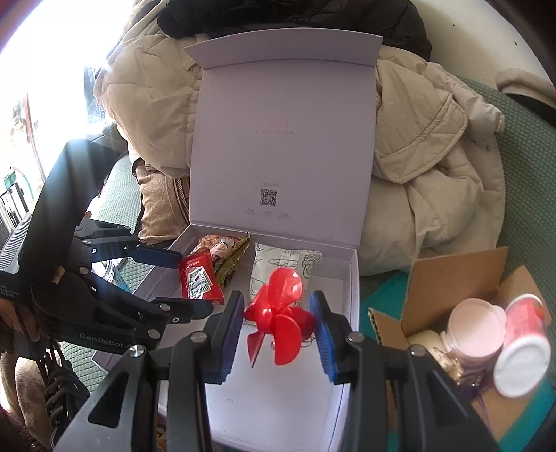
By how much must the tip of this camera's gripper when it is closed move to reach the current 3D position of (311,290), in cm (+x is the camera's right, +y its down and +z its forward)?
(4.3, 2.5, 12.7)

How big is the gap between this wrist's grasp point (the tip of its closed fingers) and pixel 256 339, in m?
0.031

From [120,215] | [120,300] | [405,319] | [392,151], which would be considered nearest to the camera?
[120,300]

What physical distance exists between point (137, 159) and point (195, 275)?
419 millimetres

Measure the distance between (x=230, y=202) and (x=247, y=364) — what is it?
186 millimetres

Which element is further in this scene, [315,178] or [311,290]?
[311,290]

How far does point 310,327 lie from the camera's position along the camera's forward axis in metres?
0.096

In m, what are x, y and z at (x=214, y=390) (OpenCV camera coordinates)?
(-0.060, 0.146, 0.164)

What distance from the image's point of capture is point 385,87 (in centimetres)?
22.1

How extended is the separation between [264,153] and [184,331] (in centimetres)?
22.4

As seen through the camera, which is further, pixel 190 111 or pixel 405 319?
pixel 190 111

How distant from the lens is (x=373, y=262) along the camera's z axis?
0.245 m

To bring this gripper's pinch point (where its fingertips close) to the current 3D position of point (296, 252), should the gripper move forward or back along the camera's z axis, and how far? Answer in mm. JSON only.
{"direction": "forward", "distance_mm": 101}

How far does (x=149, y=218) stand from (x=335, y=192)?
312 millimetres

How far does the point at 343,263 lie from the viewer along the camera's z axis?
0.249 metres

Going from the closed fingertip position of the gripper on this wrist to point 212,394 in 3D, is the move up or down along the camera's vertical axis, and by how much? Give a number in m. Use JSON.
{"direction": "down", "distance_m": 0.112}

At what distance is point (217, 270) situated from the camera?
238mm

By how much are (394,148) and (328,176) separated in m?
0.114

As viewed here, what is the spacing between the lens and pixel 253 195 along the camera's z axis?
0.808 feet

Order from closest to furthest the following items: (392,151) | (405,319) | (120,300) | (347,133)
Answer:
(120,300) < (405,319) < (347,133) < (392,151)

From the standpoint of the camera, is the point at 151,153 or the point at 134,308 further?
the point at 151,153

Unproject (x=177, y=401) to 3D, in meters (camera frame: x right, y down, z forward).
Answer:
(-0.028, 0.046, 0.043)

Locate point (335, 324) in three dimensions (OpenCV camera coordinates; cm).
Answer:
(2.6, 3.7, 8.6)

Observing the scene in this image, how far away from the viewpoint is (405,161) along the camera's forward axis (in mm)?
228

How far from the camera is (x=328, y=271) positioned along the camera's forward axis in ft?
0.863

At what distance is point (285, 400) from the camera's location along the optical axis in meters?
0.158

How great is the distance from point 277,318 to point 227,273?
0.550 feet
